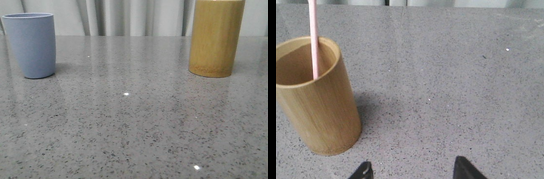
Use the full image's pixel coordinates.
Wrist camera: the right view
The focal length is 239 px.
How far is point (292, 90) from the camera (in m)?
0.223
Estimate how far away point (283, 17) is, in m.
0.548
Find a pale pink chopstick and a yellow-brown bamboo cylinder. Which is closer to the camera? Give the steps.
Pale pink chopstick: at (314, 39), depth ≈ 26.7 cm
Yellow-brown bamboo cylinder: at (315, 97), depth ≈ 23.6 cm
Comparison: 23.6 < 26.7
Closer to the camera: yellow-brown bamboo cylinder
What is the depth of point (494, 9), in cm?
56.9
